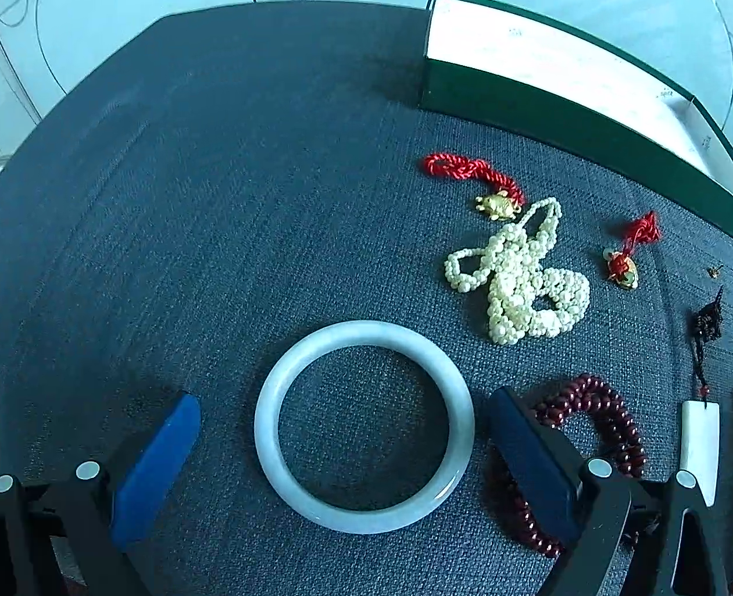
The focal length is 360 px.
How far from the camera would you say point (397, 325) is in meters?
0.129

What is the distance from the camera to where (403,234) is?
0.147m

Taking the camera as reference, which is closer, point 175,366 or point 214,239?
point 175,366

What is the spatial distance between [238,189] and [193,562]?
15.9 centimetres

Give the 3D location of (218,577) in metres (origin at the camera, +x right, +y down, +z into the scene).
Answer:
(-0.048, 0.094, 0.084)

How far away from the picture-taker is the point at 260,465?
0.342 feet

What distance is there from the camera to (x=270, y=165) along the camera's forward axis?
164mm

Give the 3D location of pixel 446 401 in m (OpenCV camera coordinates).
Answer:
(0.027, 0.034, 0.112)

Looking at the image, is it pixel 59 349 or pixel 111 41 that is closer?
pixel 59 349

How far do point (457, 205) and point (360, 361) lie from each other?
85 millimetres

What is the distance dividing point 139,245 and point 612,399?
21.5 centimetres

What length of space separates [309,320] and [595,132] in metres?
0.192

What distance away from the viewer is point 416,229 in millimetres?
149

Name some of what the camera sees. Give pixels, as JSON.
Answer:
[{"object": "jade bangle", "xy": [364, 426]}]

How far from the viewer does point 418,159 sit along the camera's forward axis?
169mm

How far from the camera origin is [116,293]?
0.129 m

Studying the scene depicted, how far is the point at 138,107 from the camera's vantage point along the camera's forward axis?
19.6 cm

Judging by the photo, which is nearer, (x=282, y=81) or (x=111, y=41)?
(x=282, y=81)
